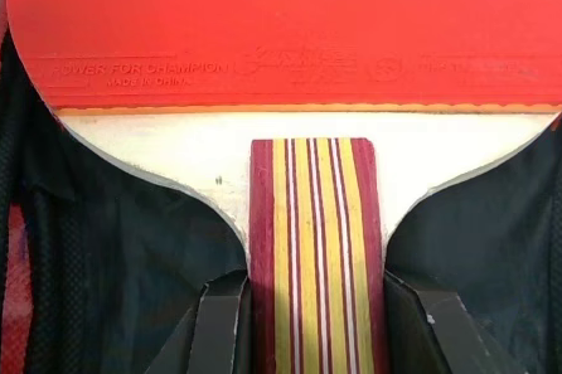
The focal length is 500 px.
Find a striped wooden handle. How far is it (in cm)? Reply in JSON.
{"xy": [315, 229], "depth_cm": 9.2}
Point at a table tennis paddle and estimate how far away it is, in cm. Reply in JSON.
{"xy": [308, 81], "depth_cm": 10.9}
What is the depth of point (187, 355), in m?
0.07
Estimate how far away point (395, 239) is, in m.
0.12
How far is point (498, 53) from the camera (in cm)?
11.0
